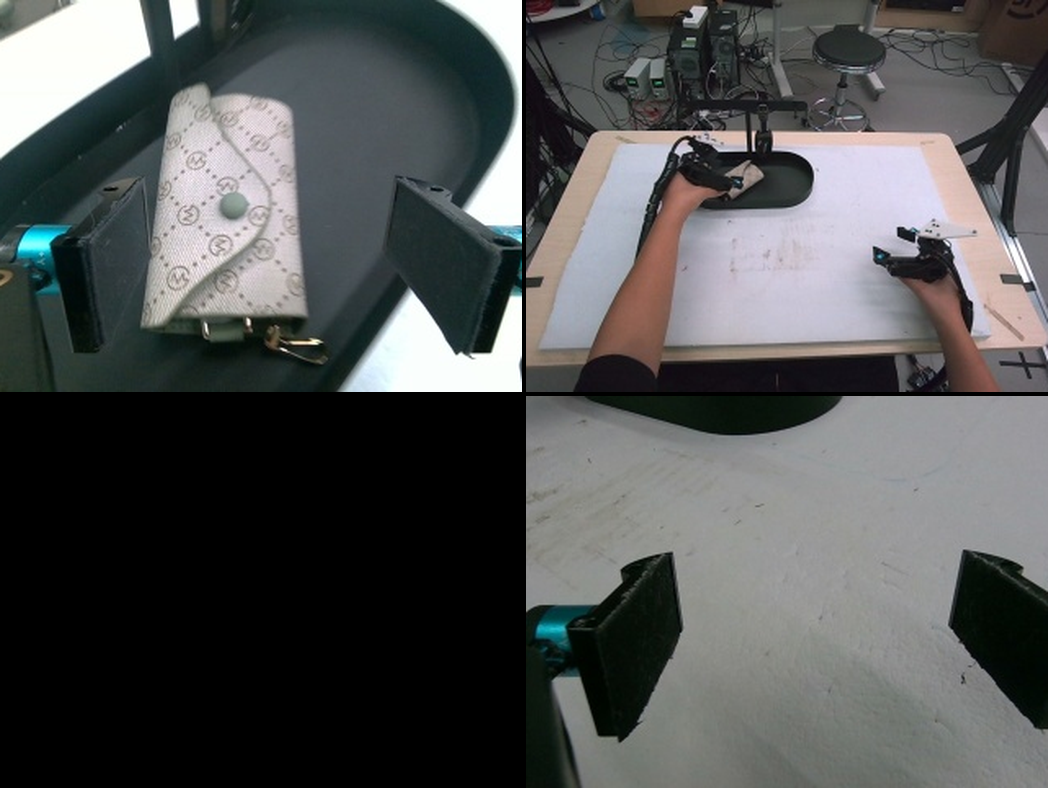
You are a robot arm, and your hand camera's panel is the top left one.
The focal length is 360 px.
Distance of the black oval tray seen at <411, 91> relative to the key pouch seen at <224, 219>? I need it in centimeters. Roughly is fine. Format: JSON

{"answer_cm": 15}

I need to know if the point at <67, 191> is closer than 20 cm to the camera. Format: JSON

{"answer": true}

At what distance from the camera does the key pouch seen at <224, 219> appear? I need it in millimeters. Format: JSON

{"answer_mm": 131}

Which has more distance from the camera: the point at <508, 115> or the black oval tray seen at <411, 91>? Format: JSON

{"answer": "black oval tray seen at <411, 91>"}

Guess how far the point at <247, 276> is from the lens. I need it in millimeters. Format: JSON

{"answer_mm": 128}

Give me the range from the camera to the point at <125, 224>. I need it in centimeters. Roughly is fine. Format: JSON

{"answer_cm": 9}

